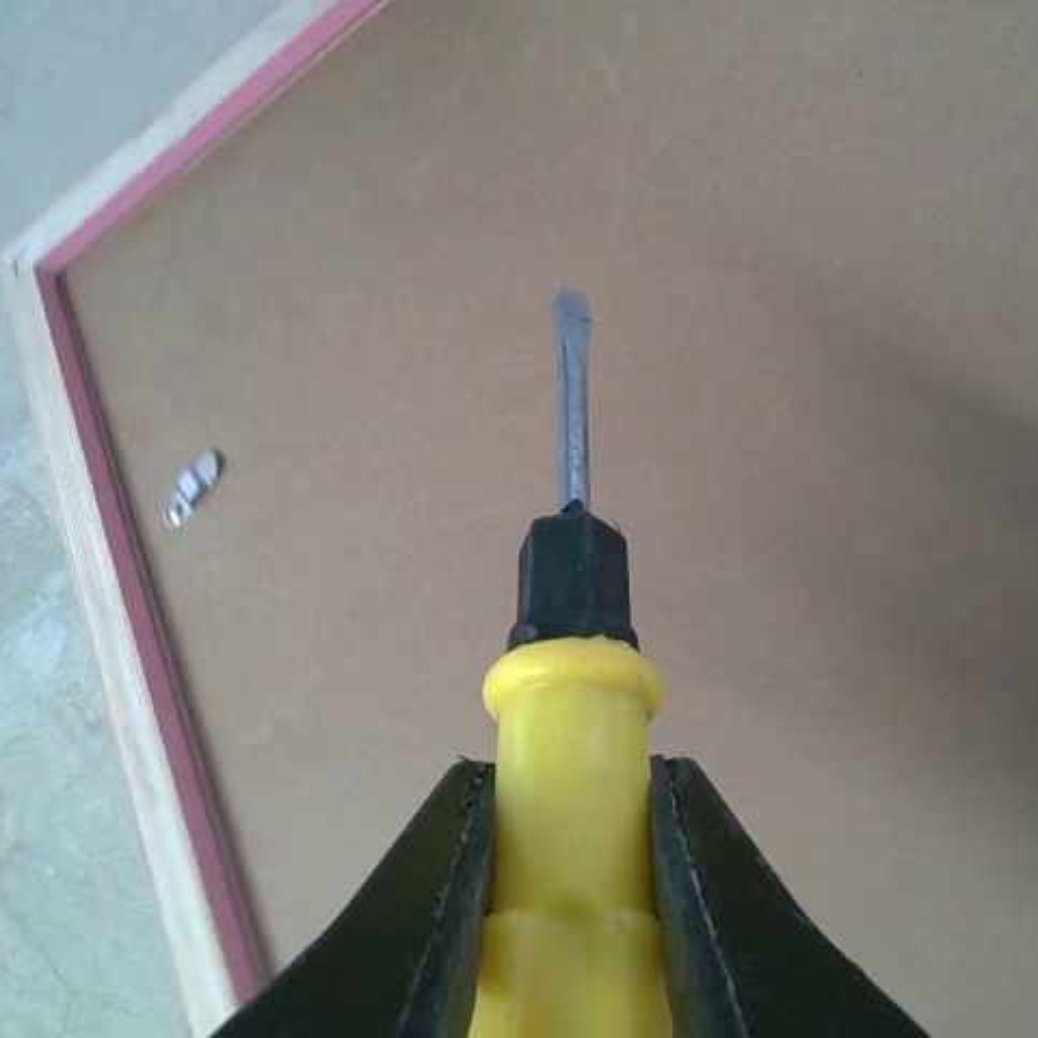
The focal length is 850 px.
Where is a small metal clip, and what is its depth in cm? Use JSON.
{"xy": [193, 487], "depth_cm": 23.2}
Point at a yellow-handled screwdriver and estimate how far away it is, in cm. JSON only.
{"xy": [569, 801], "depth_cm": 7.8}
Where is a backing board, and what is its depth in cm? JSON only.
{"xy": [850, 433], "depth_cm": 16.6}
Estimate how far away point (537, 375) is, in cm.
19.8
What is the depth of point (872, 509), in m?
0.161
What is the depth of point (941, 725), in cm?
15.0
